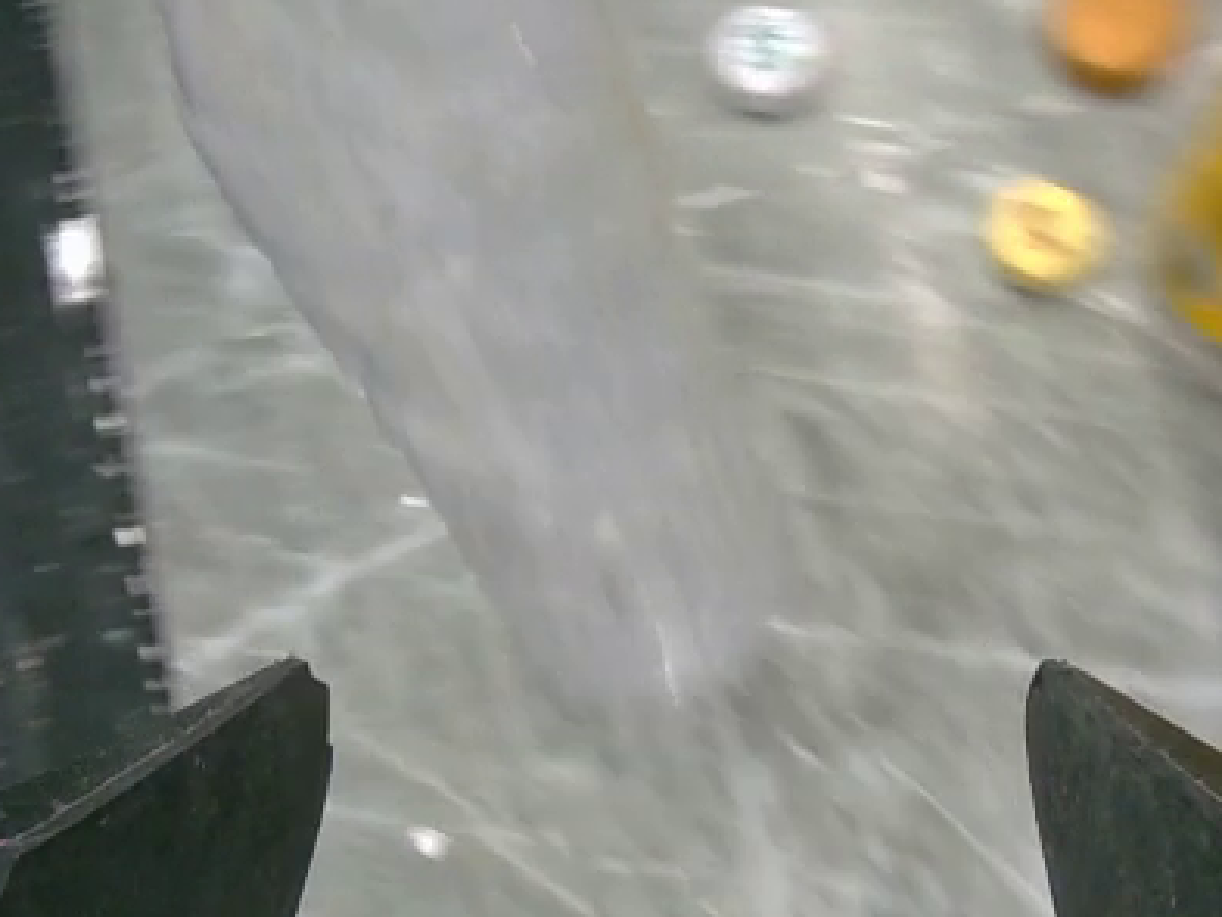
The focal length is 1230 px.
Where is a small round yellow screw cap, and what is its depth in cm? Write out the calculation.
Location: (1043, 228)
Endpoints: (987, 236), (1105, 236)
Size in pixels = 1105 - 987 = 118 px
True size ≈ 3.4 cm
Distance = focal length · true size / size in pixels = 1230 · 3.4 / 118 = 35.4 cm
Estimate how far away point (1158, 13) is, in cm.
35.9
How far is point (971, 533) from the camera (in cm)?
36.1
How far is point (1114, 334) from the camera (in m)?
0.362
